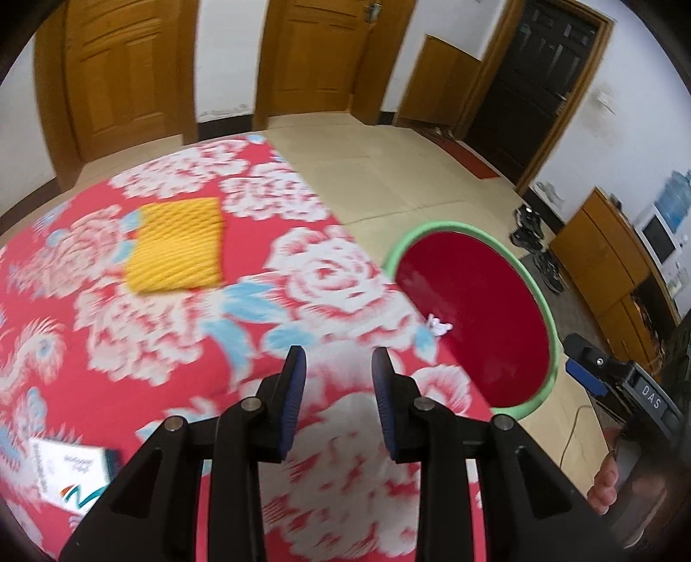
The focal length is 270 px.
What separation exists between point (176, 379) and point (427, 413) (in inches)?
5.75

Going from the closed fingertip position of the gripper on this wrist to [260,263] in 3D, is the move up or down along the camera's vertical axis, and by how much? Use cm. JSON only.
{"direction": "up", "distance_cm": 5.2}

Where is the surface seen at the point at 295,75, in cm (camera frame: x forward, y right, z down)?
(139.9, -32.8, -146.9)

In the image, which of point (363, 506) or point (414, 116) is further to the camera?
point (414, 116)

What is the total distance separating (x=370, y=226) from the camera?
3.603 ft

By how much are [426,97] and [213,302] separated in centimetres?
237.4

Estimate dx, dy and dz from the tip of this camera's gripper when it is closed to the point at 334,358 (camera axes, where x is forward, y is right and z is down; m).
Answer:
(0.037, -0.005, 0.012)

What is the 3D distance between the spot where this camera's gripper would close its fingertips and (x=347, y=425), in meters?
0.051

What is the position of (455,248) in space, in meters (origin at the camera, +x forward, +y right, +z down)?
(0.336, 0.155, -0.051)

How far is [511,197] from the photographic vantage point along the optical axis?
172.8 cm

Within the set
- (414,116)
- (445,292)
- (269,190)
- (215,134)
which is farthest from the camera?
(414,116)

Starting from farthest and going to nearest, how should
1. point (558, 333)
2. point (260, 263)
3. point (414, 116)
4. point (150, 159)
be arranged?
point (414, 116)
point (150, 159)
point (558, 333)
point (260, 263)

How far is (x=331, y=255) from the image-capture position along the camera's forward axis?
0.217 m

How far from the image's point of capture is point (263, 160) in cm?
28.4

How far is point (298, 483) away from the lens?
11.9 centimetres

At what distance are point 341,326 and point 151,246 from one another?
0.524 feet

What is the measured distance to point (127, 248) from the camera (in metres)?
0.177

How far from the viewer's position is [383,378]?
9.4 cm

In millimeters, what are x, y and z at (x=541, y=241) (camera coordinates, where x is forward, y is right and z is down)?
(1470, 1403, -315)

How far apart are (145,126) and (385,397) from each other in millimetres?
1915

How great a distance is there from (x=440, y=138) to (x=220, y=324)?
8.129 feet

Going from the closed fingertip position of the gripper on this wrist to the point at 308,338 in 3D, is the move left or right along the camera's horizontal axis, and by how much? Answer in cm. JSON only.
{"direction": "left", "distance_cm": 2.2}

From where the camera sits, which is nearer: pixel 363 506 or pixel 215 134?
pixel 363 506

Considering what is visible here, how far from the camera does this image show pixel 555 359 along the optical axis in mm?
226

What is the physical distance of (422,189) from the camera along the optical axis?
4.533 feet

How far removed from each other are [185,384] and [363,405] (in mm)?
113

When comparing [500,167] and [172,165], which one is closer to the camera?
[172,165]
